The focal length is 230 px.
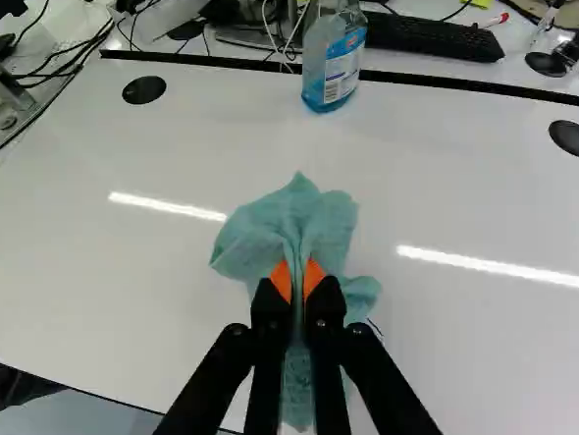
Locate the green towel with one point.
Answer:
(316, 222)

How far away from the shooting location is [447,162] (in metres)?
0.37

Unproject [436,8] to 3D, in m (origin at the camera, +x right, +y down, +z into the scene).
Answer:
(0.367, -0.523, 0.587)

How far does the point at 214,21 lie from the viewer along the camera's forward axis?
0.55m

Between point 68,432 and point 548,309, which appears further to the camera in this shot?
point 68,432

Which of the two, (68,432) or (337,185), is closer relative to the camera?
(337,185)

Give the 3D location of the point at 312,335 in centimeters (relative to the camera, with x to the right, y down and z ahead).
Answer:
(1.2, 6.1, 11.8)

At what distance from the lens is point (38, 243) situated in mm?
322

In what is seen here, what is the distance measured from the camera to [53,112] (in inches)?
17.83

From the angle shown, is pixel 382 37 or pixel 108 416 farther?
pixel 108 416

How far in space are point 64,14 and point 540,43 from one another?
128.1 centimetres

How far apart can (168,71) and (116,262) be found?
0.41 metres

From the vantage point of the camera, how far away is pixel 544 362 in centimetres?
23.2

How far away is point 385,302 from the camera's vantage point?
0.27m

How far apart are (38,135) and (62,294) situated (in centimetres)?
32.3

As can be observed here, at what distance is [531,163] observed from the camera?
1.186 feet

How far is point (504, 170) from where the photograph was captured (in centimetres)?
35.7

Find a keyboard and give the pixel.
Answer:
(444, 36)

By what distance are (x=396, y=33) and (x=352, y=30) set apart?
0.23m
